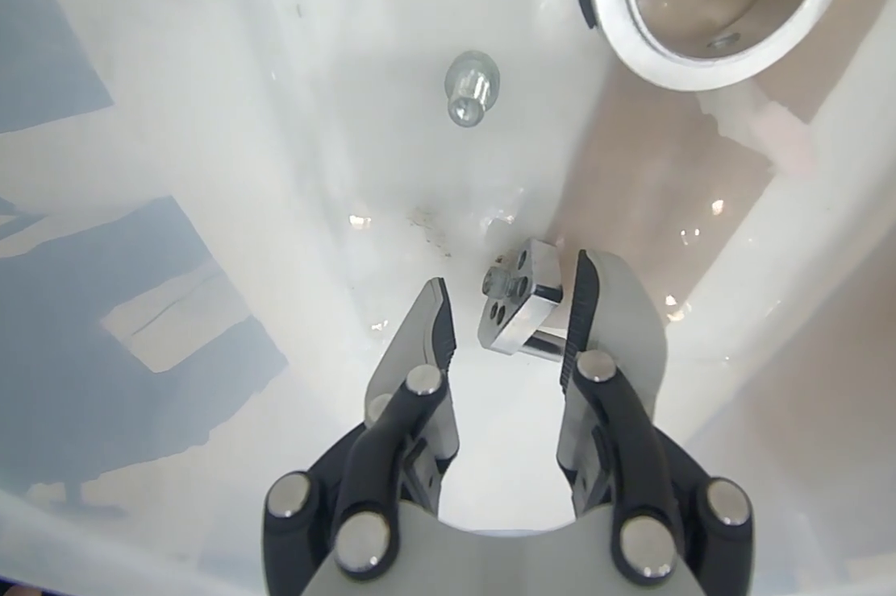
Tell me how wide the small silver bolt is. -> 1.3 cm
Let me check the distance from the small silver bolt near (471, 89) to the square drilled metal block near (519, 304). -> 6.0 cm
